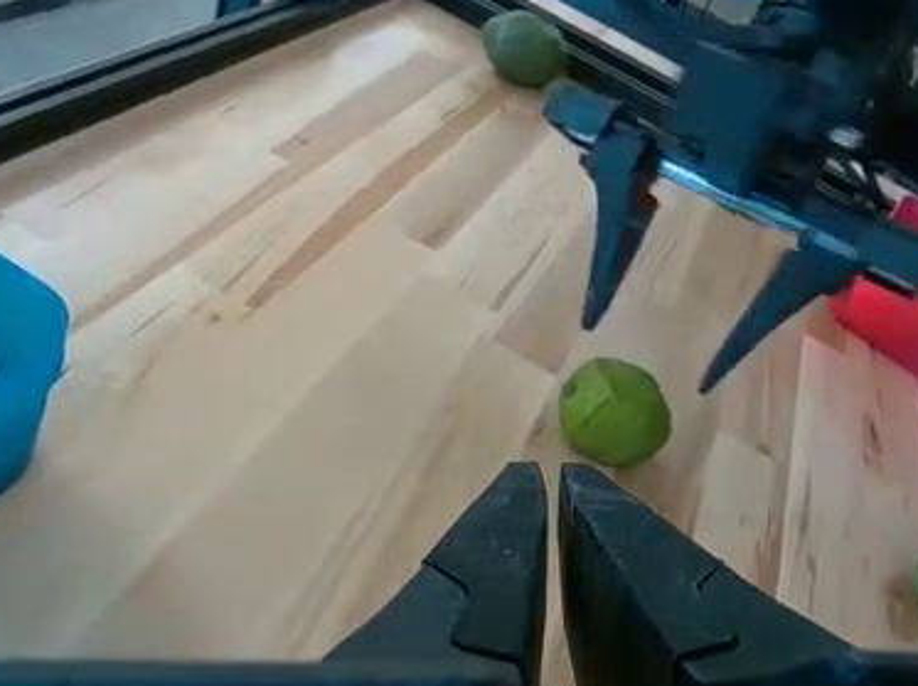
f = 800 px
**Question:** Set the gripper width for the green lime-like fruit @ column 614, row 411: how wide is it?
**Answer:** 50 mm

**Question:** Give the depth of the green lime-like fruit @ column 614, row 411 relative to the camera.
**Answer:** 363 mm

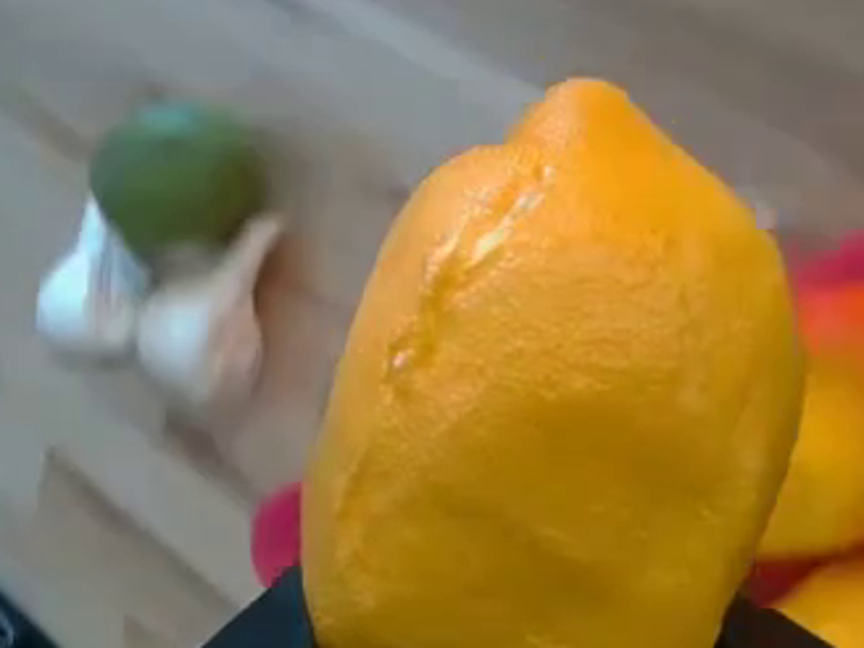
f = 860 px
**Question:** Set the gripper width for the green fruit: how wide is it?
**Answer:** 55 mm

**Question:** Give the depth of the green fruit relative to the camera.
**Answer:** 265 mm

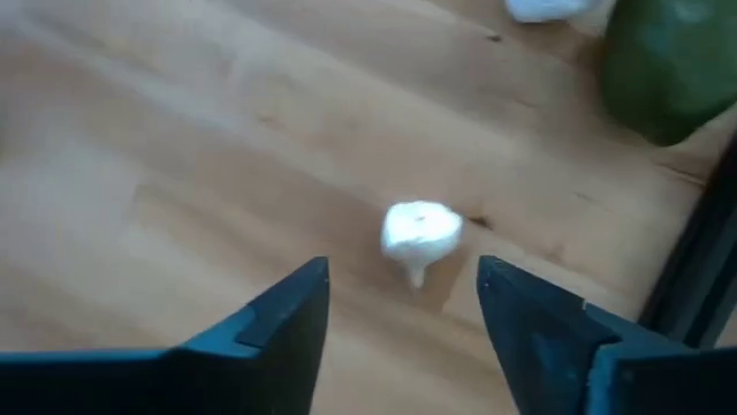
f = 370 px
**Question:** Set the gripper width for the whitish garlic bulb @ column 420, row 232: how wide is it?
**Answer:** 33 mm

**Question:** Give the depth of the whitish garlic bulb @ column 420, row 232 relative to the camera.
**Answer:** 161 mm

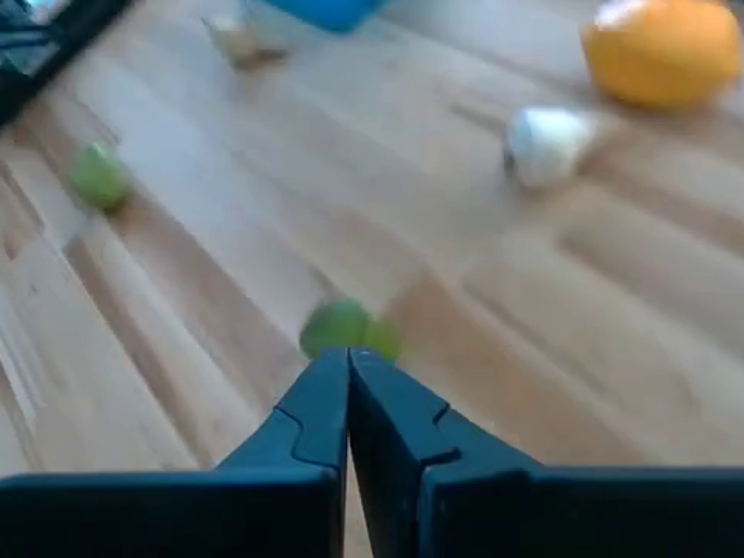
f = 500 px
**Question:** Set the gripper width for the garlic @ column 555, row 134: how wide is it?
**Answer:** 40 mm

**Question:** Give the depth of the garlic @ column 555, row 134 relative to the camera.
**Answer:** 252 mm

